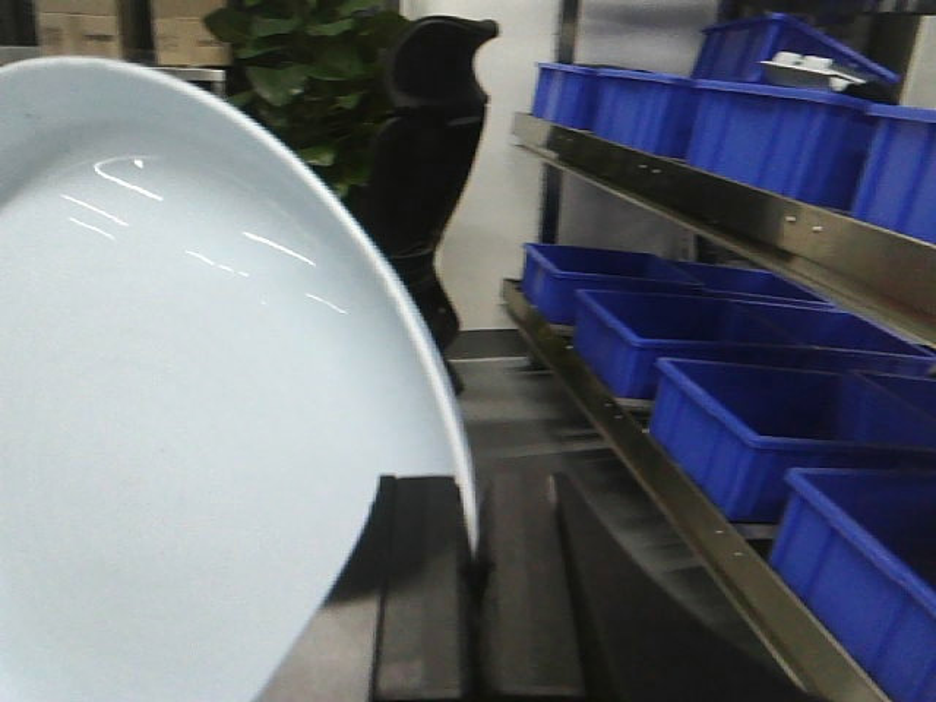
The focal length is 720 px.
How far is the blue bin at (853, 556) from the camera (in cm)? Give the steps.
True size: about 28.1 cm
Endpoints: (853, 471), (853, 655)
Size in the image = 655 - 471 = 184 px
Distance from the camera = focal length * true size / size in the image = 720 * 28.1 / 184 = 110.0 cm
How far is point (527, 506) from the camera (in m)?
0.100
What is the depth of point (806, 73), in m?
1.198
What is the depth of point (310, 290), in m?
0.154
